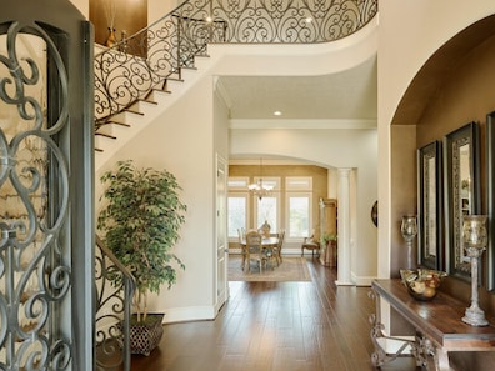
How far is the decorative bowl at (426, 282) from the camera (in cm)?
248.0
